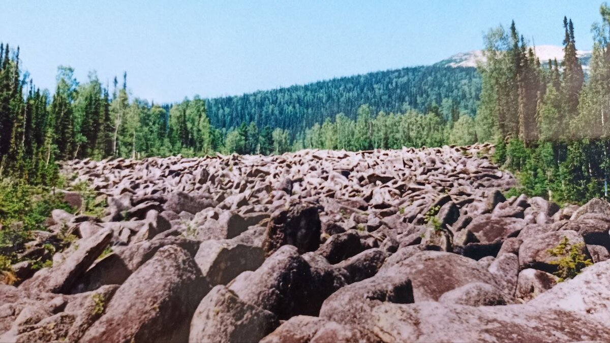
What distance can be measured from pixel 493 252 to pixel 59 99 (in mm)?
16105

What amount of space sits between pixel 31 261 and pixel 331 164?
10.7m

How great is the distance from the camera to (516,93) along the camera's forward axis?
35.6ft

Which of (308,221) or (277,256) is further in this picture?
(308,221)

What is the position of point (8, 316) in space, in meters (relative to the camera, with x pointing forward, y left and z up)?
(6.96, 5.37, -2.63)

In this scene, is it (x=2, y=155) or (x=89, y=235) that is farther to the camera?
(x=2, y=155)

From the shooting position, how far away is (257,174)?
15711mm

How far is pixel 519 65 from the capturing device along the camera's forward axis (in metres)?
10.0

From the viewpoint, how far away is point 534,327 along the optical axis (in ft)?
14.2

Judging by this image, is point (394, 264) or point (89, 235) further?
point (89, 235)

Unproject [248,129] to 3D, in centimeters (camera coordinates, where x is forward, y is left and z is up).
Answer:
(7494, 1094, 817)

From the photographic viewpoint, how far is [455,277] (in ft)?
20.2

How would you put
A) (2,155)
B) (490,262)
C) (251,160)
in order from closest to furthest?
(490,262) → (2,155) → (251,160)

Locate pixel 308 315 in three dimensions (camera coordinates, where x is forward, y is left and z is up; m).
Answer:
(5.85, -0.05, -2.19)

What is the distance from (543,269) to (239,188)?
9929 mm

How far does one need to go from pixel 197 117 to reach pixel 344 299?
50.9m

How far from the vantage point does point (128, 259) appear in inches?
309

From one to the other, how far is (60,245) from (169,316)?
6335mm

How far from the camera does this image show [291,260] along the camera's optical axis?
20.0 feet

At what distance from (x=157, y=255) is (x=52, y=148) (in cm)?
1065

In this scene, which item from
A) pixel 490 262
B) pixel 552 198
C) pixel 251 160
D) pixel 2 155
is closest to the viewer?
pixel 490 262

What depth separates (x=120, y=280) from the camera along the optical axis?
7512mm

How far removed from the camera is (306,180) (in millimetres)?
13797
